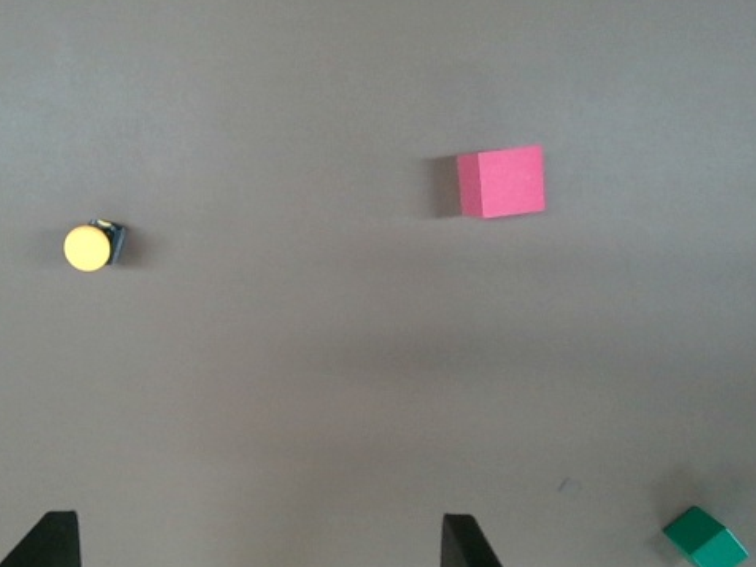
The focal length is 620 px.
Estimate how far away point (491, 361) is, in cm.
65.8
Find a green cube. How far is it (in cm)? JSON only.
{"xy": [704, 540], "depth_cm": 67.5}
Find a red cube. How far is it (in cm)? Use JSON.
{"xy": [501, 181], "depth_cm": 55.6}
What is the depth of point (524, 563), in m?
0.715
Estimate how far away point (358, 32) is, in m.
0.577
